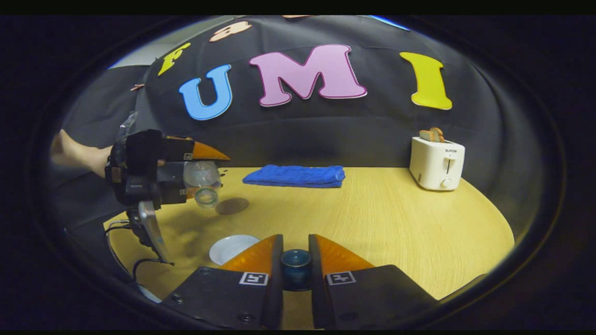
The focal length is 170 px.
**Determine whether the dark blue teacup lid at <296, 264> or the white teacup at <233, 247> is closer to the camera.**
the dark blue teacup lid

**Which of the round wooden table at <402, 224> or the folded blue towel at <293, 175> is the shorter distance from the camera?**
the round wooden table

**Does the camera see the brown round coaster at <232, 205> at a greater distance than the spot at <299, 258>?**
yes

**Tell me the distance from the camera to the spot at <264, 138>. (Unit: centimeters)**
66.9 centimeters

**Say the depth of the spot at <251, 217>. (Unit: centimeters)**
37.9 centimeters

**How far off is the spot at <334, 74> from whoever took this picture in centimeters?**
47.1 centimeters

